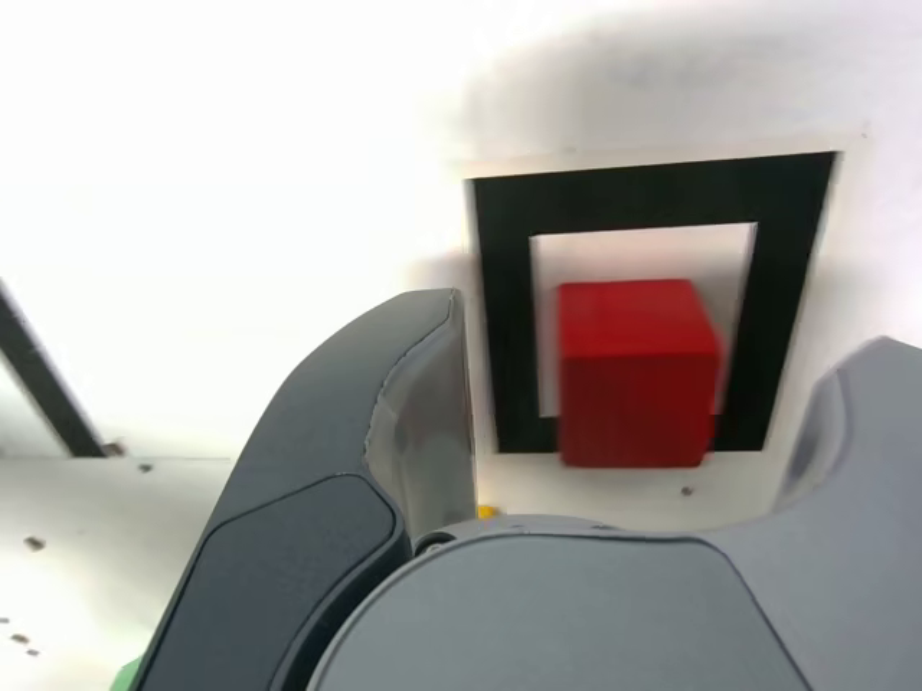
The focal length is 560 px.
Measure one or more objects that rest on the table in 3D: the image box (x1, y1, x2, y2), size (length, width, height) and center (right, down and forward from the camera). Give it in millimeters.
red cube: [558, 279, 720, 468]; [41, 40, 39]; [49, 7, 166] mm

